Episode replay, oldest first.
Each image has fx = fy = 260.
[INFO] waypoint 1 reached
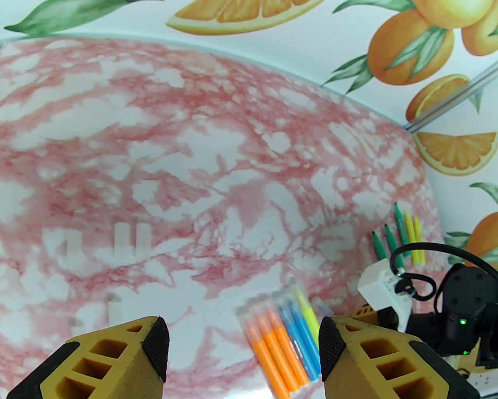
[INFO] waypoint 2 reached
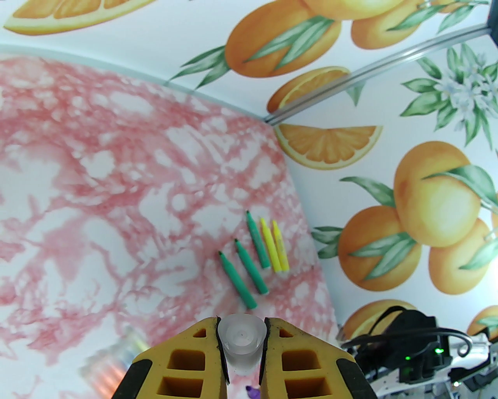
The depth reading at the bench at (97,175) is 28.5 cm.
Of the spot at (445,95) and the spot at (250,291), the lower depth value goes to the spot at (250,291).
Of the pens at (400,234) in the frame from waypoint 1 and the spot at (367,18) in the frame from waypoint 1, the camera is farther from the pens at (400,234) in the frame from waypoint 1.
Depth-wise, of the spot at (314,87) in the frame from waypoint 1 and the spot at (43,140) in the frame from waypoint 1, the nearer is the spot at (43,140) in the frame from waypoint 1.
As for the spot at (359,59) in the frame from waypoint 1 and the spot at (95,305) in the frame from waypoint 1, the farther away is the spot at (359,59) in the frame from waypoint 1.
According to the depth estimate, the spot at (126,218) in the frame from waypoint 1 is 25.2 cm from the camera.
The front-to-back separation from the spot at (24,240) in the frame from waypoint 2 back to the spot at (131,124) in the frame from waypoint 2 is 17.0 cm.
